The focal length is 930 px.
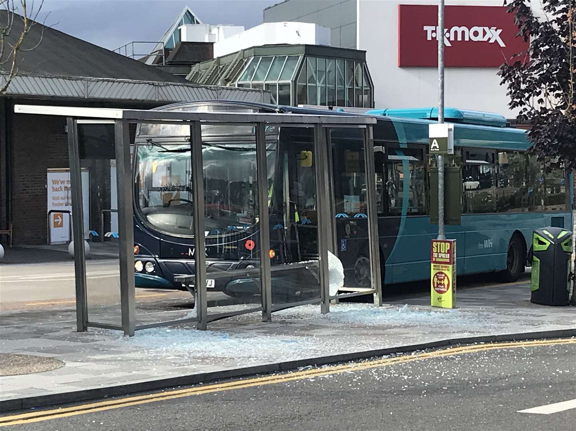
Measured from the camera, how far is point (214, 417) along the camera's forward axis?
22.8ft

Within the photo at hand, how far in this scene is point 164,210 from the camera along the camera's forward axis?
13820mm

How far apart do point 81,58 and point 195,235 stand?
23.1 m

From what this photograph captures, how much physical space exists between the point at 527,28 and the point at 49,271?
40.2ft

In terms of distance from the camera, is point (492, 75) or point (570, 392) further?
point (492, 75)

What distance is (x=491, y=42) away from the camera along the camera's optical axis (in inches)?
2240

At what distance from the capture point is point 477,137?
18250mm

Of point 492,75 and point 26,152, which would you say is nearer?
point 26,152

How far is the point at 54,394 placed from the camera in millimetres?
7473

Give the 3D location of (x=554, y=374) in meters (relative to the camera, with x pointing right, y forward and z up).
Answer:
(2.53, 8.80, -1.51)

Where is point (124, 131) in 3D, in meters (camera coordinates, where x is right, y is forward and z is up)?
(-1.81, 10.25, 0.94)

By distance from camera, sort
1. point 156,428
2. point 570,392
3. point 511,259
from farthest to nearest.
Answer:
point 511,259, point 570,392, point 156,428

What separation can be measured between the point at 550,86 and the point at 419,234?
339cm

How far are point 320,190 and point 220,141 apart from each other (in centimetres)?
159

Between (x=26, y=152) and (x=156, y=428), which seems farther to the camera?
(x=26, y=152)

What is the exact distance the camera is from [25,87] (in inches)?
1057

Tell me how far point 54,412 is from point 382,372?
10.6 ft

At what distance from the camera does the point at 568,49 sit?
1488 centimetres

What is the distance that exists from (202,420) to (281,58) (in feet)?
136

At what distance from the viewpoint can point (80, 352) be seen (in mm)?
9602

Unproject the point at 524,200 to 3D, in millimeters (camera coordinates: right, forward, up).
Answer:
(5031, 19719, 328)

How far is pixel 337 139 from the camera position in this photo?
13625 mm

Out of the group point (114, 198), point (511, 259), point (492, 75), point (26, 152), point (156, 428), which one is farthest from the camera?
point (492, 75)
